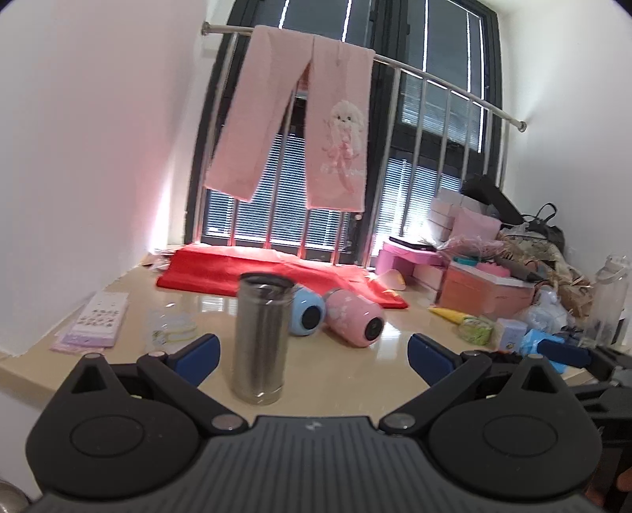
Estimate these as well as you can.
**If the pink cup @ [355, 322] started tipping sideways toward the steel cup @ [260, 339], which side of the pink cup @ [355, 322], right or left as the camera sees it, would need a brace?**
left

**Placing cropped thumbnails of the pink cup @ [355, 322] and the steel cup @ [260, 339] side by side in their original left-to-right order, which would be at the left end, the steel cup @ [260, 339] or the pink cup @ [355, 322]?**
the steel cup

